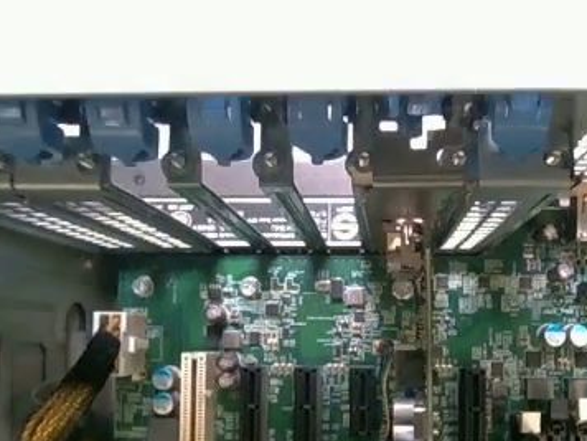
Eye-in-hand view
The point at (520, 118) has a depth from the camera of 5.0 in.
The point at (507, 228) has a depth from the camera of 7.5 in.
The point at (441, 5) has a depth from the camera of 4.0 in.
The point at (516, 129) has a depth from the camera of 5.0 in.
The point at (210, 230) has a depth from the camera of 8.7 in.
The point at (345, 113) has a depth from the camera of 5.4 in.
